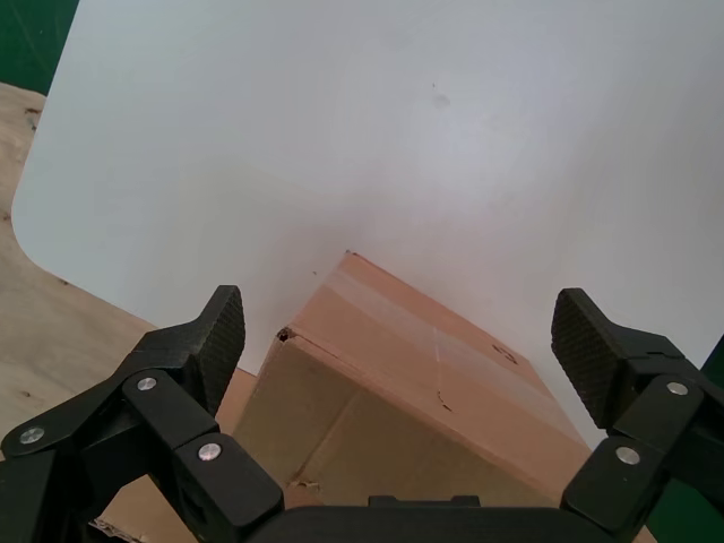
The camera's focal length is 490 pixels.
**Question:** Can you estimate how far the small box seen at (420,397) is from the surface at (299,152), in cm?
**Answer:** roughly 26.1 cm

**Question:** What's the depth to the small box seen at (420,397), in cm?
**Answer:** roughly 19.4 cm

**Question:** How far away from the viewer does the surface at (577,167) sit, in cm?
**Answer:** roughly 40.6 cm

